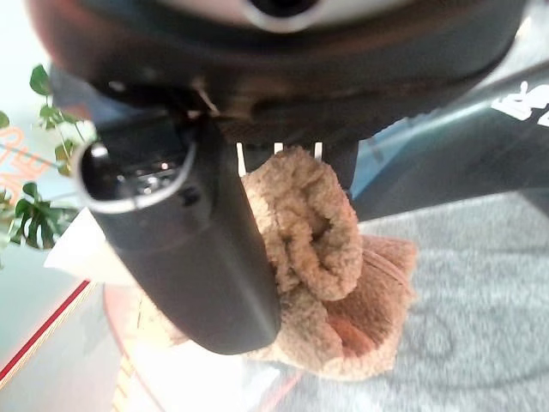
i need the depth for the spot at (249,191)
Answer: 9.2 cm
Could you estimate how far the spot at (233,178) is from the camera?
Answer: 6.1 cm
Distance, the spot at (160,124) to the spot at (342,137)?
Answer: 4.8 cm
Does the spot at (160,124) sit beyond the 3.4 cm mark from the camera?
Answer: yep
